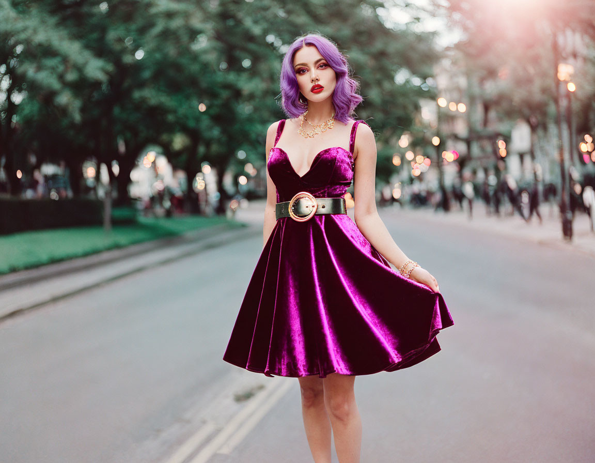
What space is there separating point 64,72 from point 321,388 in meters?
14.1

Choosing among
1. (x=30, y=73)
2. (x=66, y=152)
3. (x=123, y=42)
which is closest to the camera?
(x=30, y=73)

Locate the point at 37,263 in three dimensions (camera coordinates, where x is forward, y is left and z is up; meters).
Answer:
(13.63, 5.37, -0.66)

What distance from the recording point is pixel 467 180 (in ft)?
113

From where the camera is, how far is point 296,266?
279cm

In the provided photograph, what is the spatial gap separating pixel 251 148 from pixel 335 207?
2800 centimetres

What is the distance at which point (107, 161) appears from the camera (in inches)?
902

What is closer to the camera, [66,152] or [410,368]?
[410,368]

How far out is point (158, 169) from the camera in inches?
2421

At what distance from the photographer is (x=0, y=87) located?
17125 mm

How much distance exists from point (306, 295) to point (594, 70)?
1359 inches

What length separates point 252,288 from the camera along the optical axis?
2900 mm

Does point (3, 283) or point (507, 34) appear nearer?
point (3, 283)

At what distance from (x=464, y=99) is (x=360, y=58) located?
5497 cm

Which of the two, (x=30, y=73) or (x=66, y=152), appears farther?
(x=66, y=152)

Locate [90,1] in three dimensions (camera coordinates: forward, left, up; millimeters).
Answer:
(17953, 5625, 6243)

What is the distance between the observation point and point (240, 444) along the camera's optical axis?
4047 mm

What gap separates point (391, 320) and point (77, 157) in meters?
33.1

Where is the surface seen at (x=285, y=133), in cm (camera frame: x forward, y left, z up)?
(303, 5, 45)

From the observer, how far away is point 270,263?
2.86 m

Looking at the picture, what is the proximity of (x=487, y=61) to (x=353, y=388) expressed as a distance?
96.8 feet

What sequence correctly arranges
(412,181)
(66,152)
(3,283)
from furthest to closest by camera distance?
1. (412,181)
2. (66,152)
3. (3,283)

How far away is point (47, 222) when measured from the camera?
779 inches
